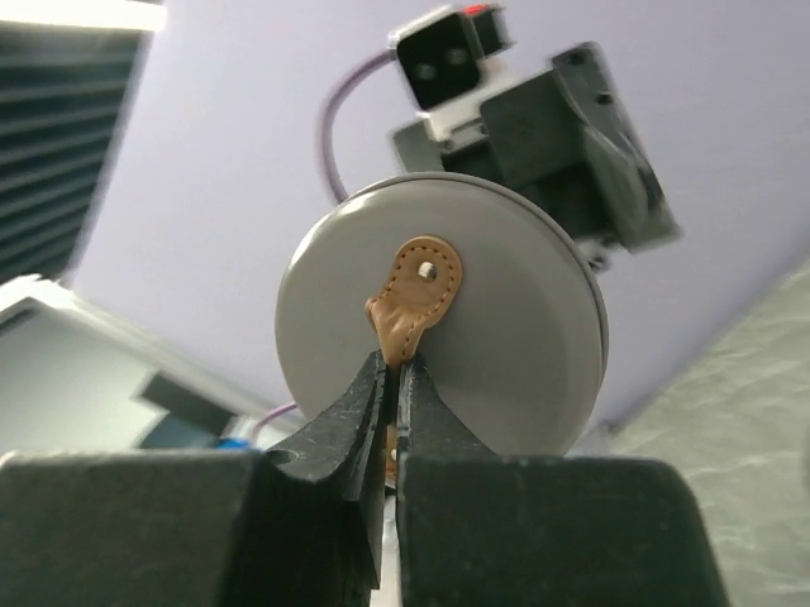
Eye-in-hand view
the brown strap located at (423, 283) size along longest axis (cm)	3.3
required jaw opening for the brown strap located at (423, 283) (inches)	0.7
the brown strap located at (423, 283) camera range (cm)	13.6
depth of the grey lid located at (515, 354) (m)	0.138
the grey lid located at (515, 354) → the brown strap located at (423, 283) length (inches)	1.3
